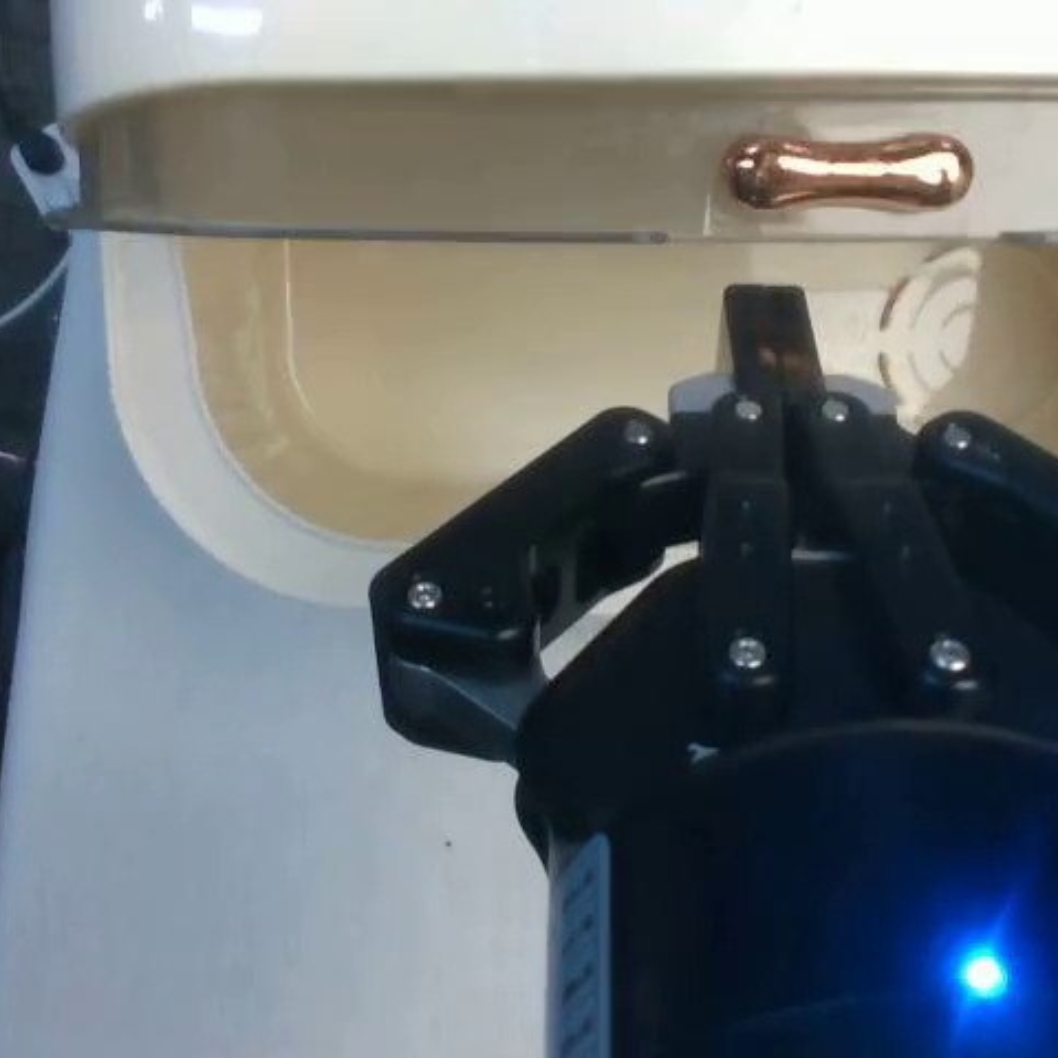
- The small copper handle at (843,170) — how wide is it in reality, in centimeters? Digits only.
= 1.2
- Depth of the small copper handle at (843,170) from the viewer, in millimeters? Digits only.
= 253
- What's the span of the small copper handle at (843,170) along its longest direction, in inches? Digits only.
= 1.9
